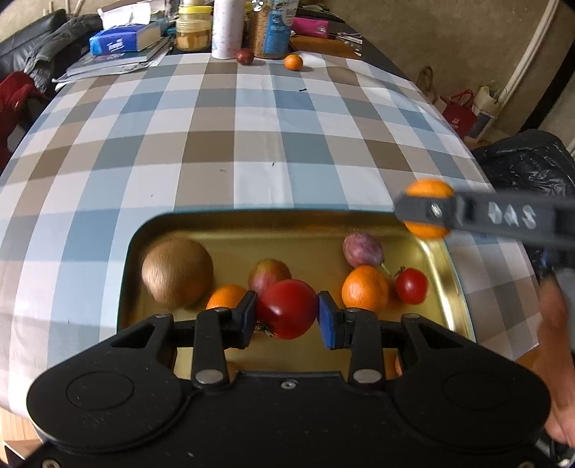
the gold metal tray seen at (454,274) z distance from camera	233 millimetres
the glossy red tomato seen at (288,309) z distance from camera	135 millimetres
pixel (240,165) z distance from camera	305 millimetres
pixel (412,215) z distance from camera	146 millimetres
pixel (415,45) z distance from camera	1368 millimetres
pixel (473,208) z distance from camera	102 millimetres
